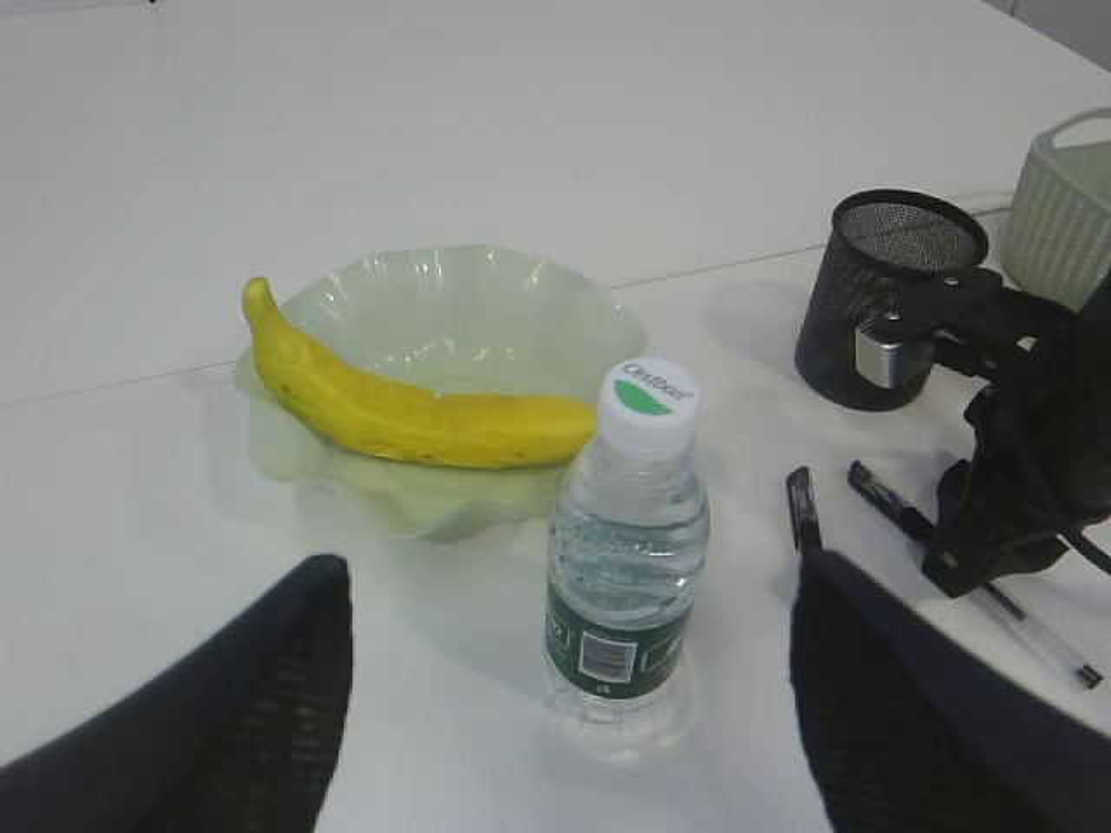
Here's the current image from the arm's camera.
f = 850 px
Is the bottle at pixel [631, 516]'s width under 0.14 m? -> yes
